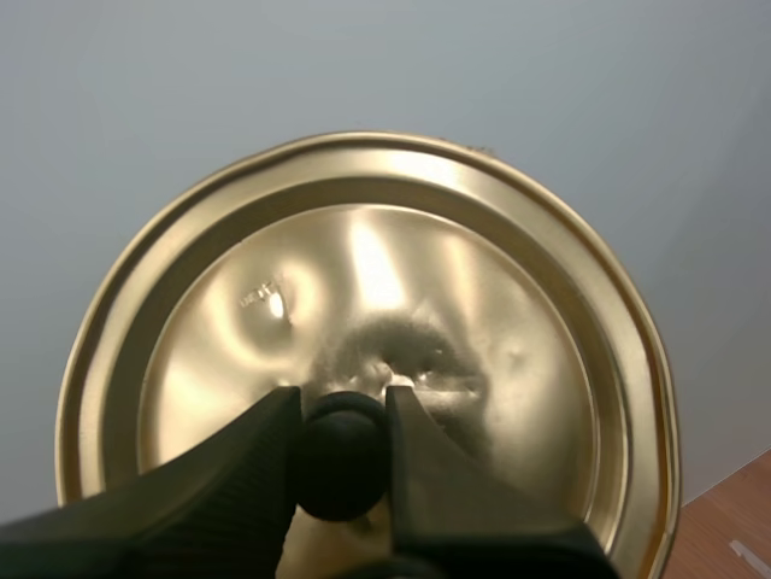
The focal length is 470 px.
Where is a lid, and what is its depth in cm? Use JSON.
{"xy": [363, 262], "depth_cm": 13.9}
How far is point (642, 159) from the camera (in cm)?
38.6
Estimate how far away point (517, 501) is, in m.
0.062
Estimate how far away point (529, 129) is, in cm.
34.7
